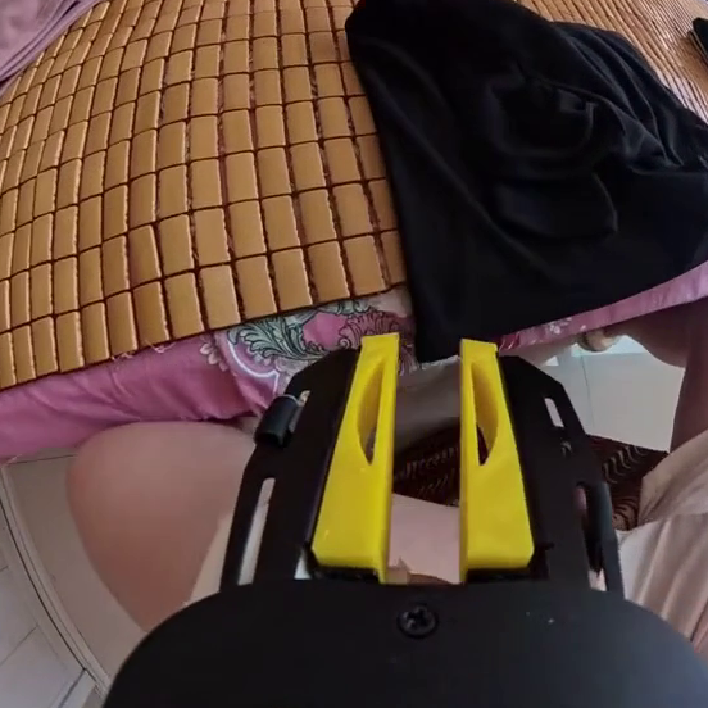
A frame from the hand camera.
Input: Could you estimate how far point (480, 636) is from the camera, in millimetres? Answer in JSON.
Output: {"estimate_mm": 43}
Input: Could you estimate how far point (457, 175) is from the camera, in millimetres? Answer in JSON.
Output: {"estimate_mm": 263}
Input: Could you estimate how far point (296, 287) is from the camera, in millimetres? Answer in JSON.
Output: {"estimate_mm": 254}
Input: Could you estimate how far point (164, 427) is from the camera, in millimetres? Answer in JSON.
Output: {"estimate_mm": 264}
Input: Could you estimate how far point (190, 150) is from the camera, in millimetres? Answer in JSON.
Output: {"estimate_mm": 250}
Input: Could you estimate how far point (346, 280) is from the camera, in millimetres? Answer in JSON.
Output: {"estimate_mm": 256}
